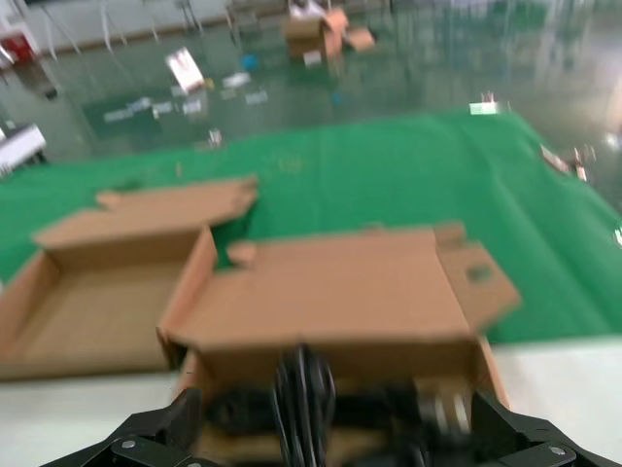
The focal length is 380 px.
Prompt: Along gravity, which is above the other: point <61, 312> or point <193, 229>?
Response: Point <193, 229> is higher.

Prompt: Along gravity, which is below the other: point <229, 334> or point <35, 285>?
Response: Point <35, 285> is lower.

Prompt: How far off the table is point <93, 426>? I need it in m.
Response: Its height is 0.000 meters.

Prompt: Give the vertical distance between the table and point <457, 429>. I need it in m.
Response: It's 0.040 meters up.

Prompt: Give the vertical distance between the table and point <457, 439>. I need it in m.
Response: It's 0.040 meters up.

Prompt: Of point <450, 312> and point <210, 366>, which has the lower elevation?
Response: It's point <210, 366>.

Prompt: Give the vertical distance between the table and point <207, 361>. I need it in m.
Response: It's 0.035 meters up.

